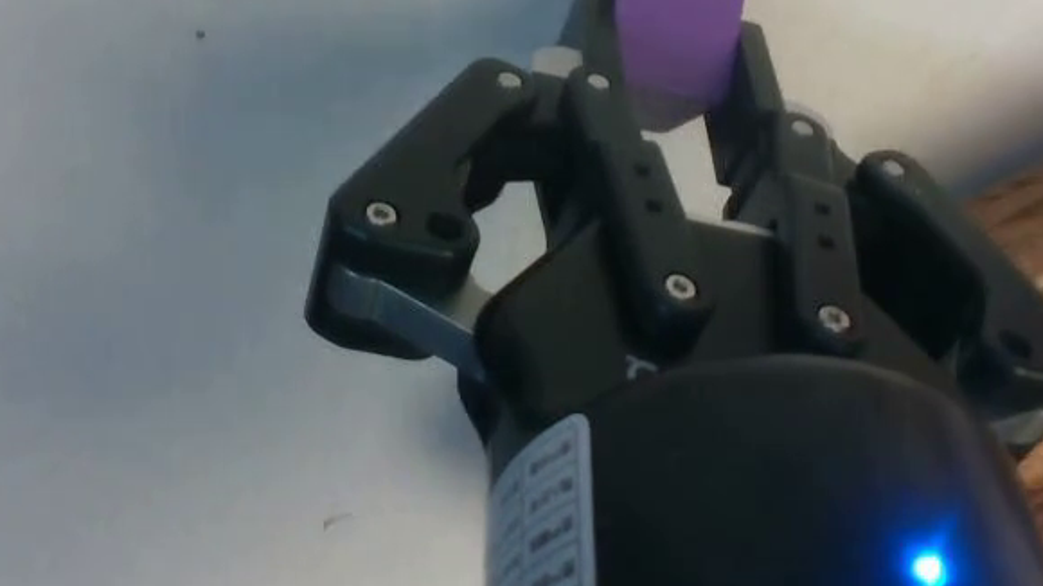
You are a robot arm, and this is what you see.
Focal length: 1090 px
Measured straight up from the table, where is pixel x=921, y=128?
It's 0.0 inches up.

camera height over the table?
It's 10.1 inches up.

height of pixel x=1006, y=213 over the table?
Its height is 0.9 inches.

